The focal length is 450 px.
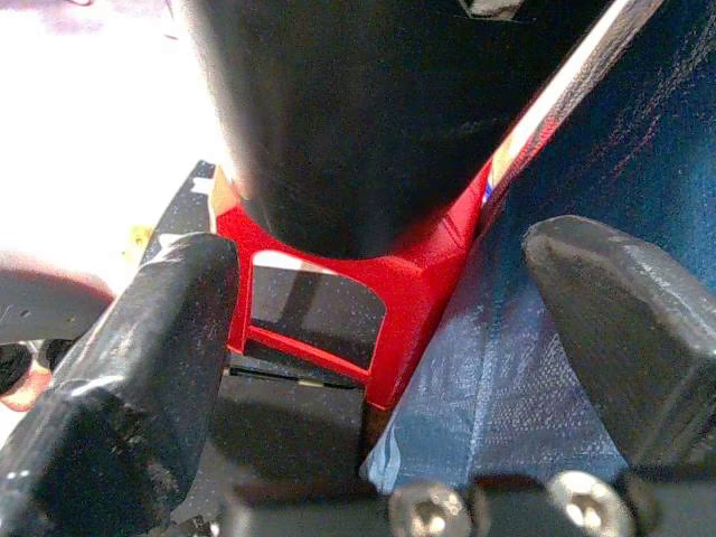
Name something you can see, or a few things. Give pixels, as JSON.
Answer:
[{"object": "blue cloth", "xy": [536, 369]}]

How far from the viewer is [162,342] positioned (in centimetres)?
6.1

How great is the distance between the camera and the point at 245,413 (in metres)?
0.765

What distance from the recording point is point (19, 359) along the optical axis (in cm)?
39.2

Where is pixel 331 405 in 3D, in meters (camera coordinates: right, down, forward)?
(-0.040, 0.242, 0.771)

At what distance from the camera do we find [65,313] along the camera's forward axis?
35.9 centimetres

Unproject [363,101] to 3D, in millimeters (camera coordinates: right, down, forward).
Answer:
(4, -76, 214)

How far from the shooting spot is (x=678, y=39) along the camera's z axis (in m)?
0.178

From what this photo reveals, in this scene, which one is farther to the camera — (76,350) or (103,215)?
(103,215)

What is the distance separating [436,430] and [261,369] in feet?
1.796

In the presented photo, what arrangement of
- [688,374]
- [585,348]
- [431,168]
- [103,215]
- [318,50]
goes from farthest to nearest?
[103,215] > [431,168] > [318,50] > [585,348] > [688,374]

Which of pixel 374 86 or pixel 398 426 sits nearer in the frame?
pixel 374 86

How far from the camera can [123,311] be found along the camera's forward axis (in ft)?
0.208

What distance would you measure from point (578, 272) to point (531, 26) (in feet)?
0.466

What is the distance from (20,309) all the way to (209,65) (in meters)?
0.228

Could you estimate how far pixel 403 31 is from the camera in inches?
6.91

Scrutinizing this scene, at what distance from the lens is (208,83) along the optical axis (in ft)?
0.852

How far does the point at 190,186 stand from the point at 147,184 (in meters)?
0.150
